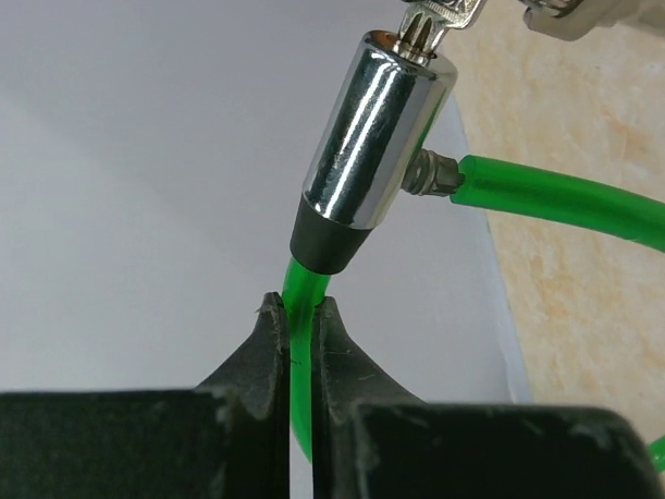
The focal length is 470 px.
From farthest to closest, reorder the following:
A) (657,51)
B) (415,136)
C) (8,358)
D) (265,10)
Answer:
1. (265,10)
2. (8,358)
3. (657,51)
4. (415,136)

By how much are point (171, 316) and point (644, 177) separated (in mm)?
540

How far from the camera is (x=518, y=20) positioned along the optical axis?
51.9 centimetres

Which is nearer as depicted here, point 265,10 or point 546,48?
point 546,48

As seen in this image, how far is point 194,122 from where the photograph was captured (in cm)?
64.1

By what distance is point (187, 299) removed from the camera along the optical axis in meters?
0.617

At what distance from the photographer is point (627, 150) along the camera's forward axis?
422mm

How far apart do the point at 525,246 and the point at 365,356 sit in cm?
54.9

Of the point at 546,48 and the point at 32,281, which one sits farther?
the point at 32,281

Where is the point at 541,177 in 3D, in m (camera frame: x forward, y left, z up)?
(0.117, -0.051, 0.018)

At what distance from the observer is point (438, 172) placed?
0.115 m

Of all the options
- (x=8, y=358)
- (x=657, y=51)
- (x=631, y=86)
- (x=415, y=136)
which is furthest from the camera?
(x=8, y=358)

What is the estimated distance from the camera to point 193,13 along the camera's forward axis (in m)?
0.656

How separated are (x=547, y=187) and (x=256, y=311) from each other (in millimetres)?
546

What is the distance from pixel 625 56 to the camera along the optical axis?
405 mm

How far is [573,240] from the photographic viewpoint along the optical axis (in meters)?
0.510

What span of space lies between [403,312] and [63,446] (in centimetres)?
65.0

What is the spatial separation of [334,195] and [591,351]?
50.4 centimetres

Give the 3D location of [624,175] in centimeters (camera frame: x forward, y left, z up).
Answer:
(43.1, -25.9, 6.5)

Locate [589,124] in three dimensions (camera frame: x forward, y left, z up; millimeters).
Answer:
(457, -242, 118)

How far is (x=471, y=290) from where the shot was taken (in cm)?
68.6

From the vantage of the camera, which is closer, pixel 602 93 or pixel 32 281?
pixel 602 93

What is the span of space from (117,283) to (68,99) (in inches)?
10.29
